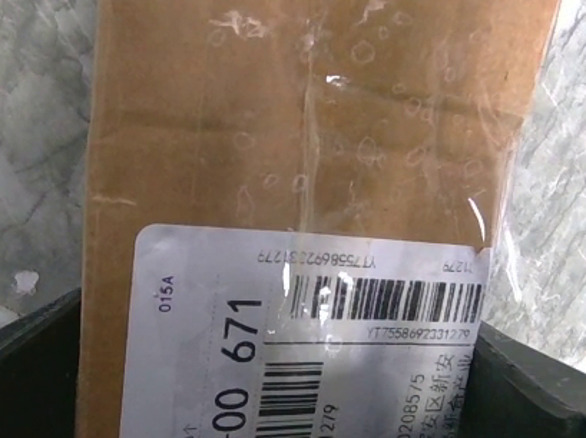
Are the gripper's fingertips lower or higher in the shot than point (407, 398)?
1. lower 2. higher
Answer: 2
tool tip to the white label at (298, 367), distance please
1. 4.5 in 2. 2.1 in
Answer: 2
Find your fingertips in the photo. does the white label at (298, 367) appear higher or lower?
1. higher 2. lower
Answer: 2
